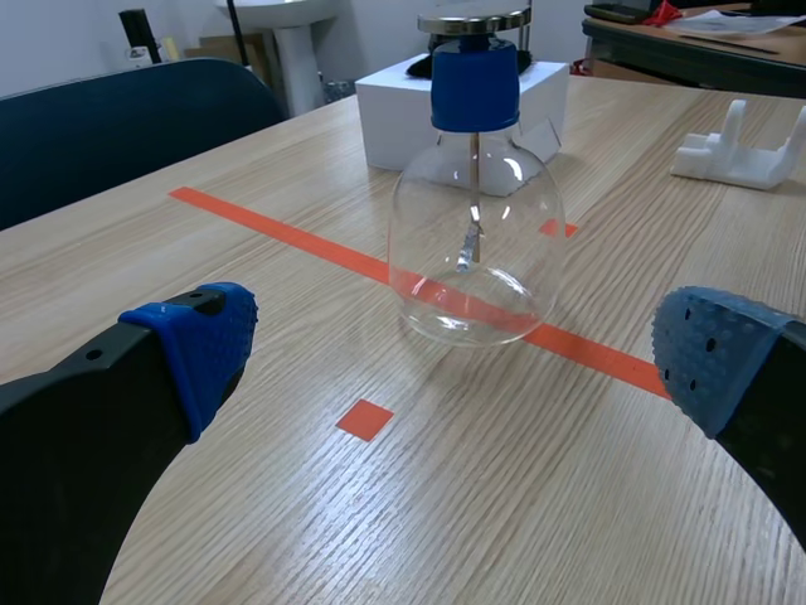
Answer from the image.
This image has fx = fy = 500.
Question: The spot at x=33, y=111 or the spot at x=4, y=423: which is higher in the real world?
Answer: spot at x=4, y=423

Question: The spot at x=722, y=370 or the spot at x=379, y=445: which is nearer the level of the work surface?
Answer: spot at x=379, y=445

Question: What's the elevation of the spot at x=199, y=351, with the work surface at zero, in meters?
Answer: 0.123

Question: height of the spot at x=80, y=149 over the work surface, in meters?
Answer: 0.019

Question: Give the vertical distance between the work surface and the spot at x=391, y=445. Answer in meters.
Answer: 0.000

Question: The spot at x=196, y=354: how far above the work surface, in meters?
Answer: 0.123

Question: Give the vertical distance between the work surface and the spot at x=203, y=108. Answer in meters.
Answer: 0.023

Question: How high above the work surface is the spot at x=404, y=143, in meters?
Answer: 0.028

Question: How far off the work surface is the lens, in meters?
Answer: 0.182

